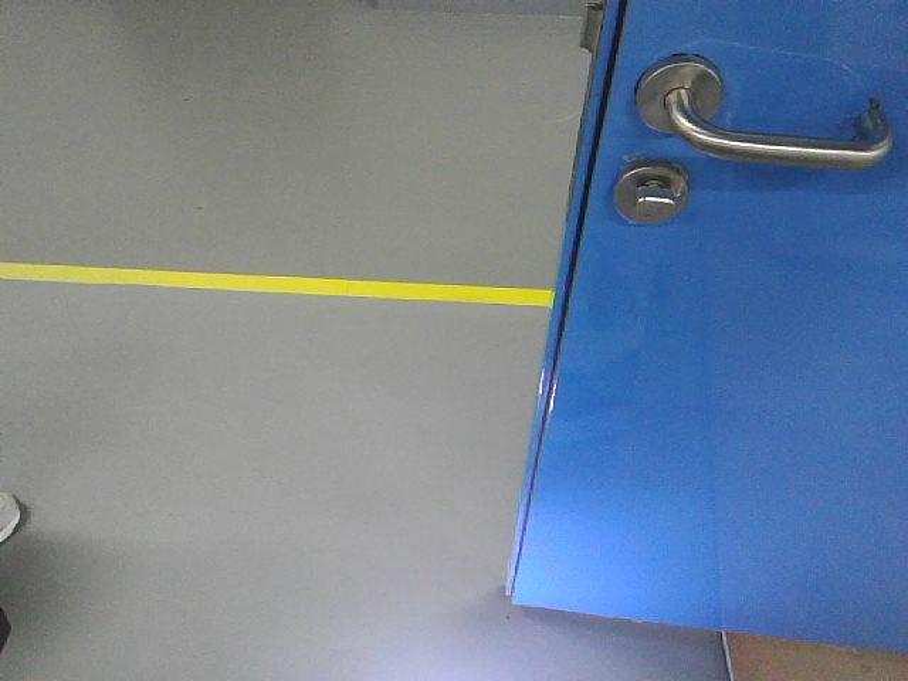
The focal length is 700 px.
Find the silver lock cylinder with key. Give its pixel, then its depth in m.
(661, 187), 0.505 m
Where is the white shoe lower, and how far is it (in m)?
(10, 511), 1.311 m
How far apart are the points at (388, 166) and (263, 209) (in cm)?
38.9
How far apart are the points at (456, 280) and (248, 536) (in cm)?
78.2
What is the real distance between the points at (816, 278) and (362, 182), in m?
1.606
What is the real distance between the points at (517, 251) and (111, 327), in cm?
103.0
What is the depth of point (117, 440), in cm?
150.3
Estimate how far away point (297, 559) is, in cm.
132.8
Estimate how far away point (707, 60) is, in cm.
44.8
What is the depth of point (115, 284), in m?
1.799
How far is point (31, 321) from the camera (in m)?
1.684
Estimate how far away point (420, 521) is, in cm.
136.2
